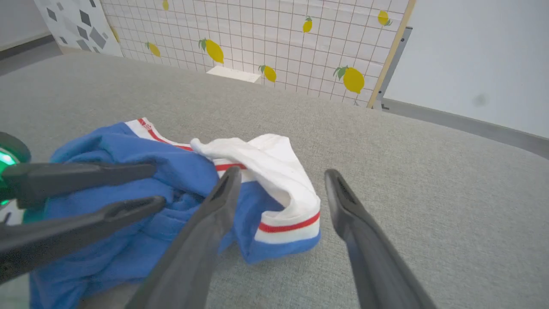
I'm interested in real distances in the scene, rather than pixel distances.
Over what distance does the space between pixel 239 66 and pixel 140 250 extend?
2.921ft

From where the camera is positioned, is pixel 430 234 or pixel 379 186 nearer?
pixel 430 234

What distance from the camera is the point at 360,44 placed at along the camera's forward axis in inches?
27.59

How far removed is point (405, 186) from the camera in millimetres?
222

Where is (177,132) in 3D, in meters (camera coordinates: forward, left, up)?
(0.260, 0.118, 0.026)

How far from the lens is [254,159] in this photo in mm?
156

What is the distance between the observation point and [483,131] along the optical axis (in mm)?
905

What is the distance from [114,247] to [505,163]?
437 millimetres

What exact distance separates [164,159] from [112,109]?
194 mm

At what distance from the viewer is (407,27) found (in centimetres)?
76.3

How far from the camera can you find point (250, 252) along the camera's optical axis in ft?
0.432

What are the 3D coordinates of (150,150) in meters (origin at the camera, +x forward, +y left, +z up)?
(0.175, 0.102, 0.002)

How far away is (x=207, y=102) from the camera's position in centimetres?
31.6

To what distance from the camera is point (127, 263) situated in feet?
0.442

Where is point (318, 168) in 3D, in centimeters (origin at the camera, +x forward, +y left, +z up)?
(23.1, -4.9, -1.7)

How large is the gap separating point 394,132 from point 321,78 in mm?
584

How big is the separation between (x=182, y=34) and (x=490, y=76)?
125.1 centimetres

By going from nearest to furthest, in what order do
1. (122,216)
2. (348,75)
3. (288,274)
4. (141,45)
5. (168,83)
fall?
(122,216), (288,274), (168,83), (348,75), (141,45)

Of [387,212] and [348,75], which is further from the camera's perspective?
[348,75]

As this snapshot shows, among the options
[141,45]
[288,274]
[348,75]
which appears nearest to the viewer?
[288,274]

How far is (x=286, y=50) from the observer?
80.1 centimetres

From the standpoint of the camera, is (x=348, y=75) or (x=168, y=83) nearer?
(x=168, y=83)

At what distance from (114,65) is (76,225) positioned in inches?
16.99
